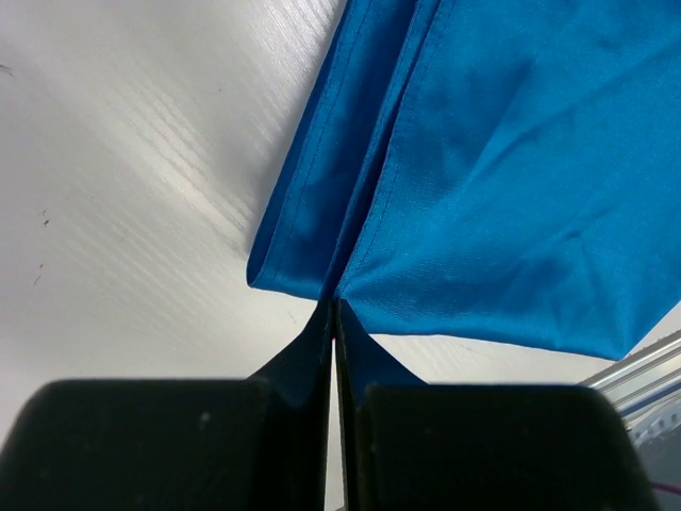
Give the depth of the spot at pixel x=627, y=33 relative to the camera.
15.6 cm

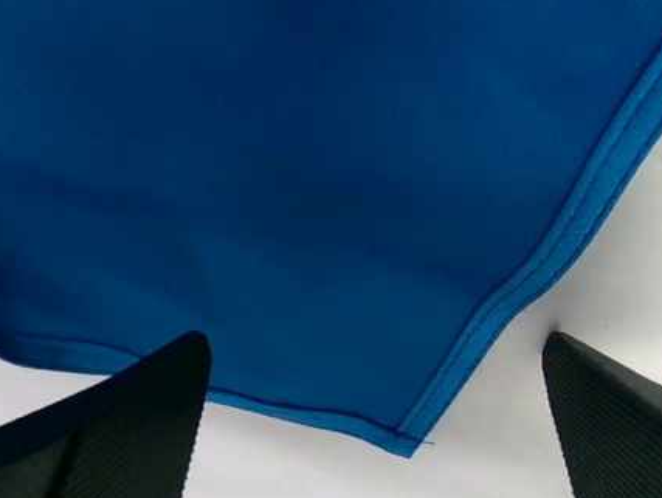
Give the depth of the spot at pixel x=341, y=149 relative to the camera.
11.8 cm

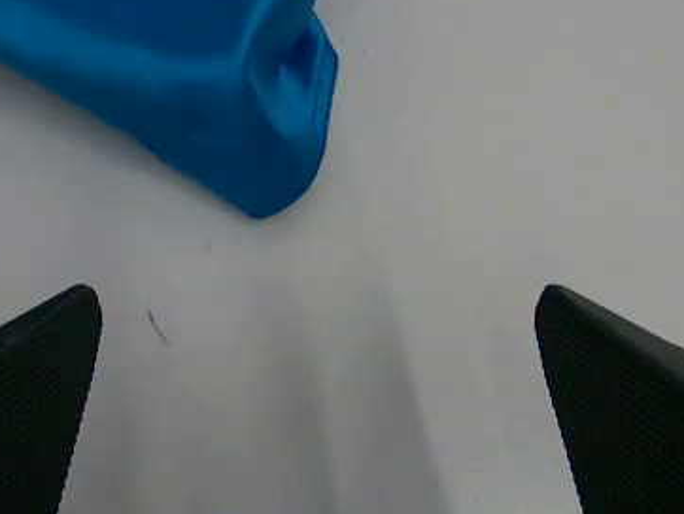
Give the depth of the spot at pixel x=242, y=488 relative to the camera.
19.3 cm

